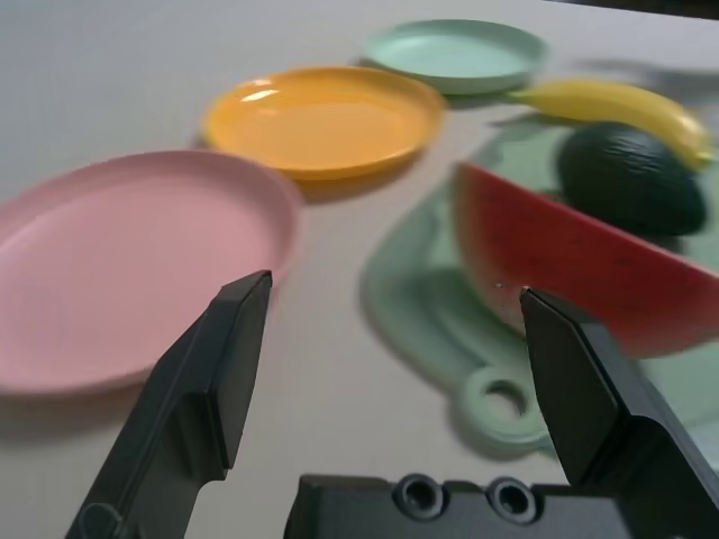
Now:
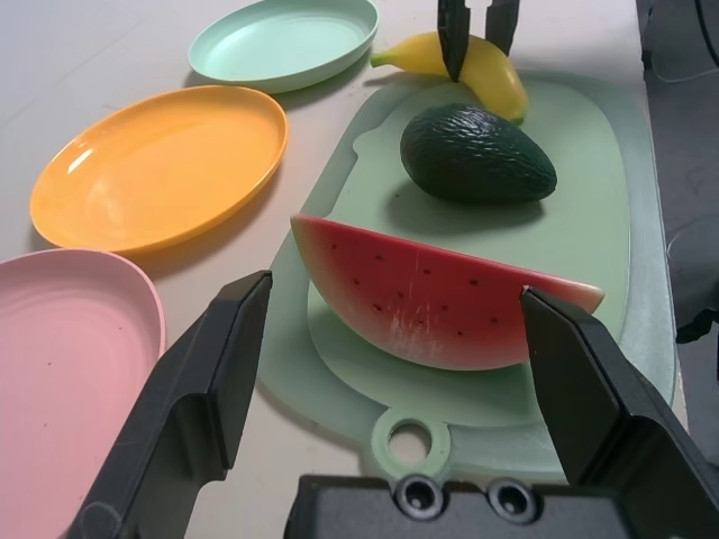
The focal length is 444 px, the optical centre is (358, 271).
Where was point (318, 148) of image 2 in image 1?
[463, 146]
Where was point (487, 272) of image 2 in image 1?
[641, 255]
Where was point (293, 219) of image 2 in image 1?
[457, 165]
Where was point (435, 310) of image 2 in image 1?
[569, 285]
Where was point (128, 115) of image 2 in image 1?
[301, 74]
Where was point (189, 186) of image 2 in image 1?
[338, 143]
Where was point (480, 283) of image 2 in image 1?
[629, 266]
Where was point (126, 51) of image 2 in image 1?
[309, 30]
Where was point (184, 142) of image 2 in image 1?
[342, 109]
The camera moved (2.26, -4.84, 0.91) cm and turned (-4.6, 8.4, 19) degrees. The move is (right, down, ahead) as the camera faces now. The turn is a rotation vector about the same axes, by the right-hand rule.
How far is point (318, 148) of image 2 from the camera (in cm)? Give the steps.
Same point in image 1: (463, 146)
Lens distortion: small
Corrected for the turn = (463, 146) rotated by (4.6, -8.4, -19) degrees = (347, 92)
Disparity in y = 92 − 148 = -56 px
Pixels from centre = 92 − 271 = -179 px
Depth = (focal length × move down − pixels from centre × move ahead) / disparity = (444 × (-4.84) − (-179) × 0.91) / (-56) = (-2148.96 − (-162.89)) / (-56) = -1986.07 / (-56) = 35.5 cm
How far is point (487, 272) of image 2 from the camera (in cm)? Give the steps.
Same point in image 1: (641, 255)
Lens distortion: small
Corrected for the turn = (641, 255) rotated by (4.6, -8.4, -19) degrees = (536, 147)
Disparity in y = 147 − 272 = -125 px
Pixels from centre = 147 − 271 = -124 px
Depth = (focal length × move down − pixels from centre × move ahead) / disparity = (444 × (-4.84) − (-124) × 0.91) / (-125) = (-2148.96 − (-112.84)) / (-125) = -2036.12 / (-125) = 16.3 cm
